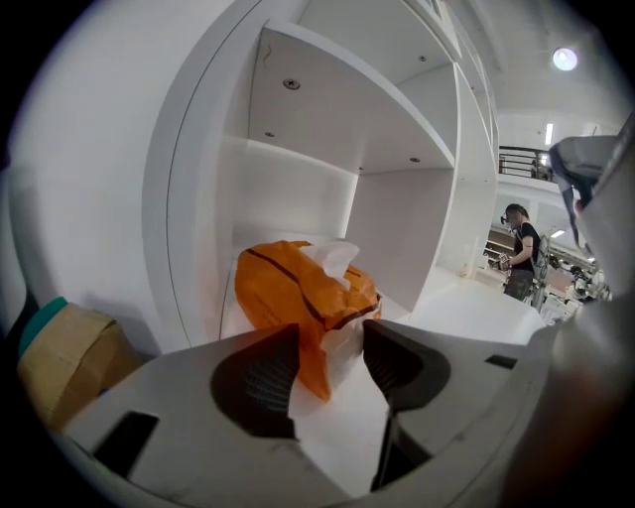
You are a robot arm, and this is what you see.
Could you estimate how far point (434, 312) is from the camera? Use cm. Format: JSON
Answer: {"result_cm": 24.8}
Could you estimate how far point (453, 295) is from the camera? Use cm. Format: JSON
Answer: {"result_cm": 34.8}
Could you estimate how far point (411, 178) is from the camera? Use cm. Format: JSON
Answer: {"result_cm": 21.8}
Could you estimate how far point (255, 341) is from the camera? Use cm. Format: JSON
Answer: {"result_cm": 6.2}
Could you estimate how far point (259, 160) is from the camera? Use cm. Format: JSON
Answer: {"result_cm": 25.0}
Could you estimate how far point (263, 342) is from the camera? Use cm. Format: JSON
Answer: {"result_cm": 6.2}
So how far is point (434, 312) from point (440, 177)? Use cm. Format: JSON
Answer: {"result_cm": 24.8}
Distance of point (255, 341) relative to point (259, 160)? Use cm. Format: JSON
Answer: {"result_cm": 30.4}
